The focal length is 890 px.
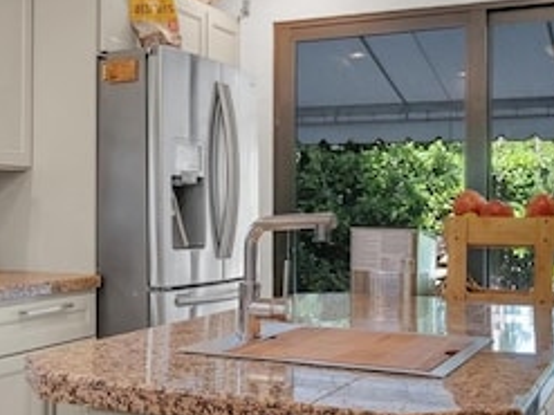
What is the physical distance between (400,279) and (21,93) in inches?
68.1

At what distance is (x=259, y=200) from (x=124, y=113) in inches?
46.9

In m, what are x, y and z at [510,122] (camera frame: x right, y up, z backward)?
(1.06, 0.39, -4.30)

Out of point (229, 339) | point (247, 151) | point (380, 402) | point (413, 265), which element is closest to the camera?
point (380, 402)

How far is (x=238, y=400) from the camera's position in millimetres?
1268

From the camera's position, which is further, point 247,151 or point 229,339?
point 247,151

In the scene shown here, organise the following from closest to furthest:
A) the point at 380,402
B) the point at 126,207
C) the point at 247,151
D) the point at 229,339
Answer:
1. the point at 380,402
2. the point at 229,339
3. the point at 126,207
4. the point at 247,151

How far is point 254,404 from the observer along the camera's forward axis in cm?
126

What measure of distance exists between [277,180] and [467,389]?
3.28m

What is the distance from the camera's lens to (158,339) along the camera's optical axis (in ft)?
5.90

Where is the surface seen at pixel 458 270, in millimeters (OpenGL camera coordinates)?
(545, -194, -2814)

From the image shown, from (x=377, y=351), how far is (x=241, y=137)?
250 centimetres

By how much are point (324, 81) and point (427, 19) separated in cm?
58

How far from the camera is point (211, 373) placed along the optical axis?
1.46 m

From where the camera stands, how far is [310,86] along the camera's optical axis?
464 cm

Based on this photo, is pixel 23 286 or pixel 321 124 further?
pixel 321 124

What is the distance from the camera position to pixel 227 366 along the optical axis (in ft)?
4.99

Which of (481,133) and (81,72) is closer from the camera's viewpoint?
(81,72)

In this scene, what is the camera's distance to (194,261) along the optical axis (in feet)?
12.0

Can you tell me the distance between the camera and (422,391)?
135 cm

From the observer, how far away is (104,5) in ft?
11.6

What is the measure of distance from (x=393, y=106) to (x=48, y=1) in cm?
179

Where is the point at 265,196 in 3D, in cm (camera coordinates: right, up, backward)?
(-7, 6, -461)
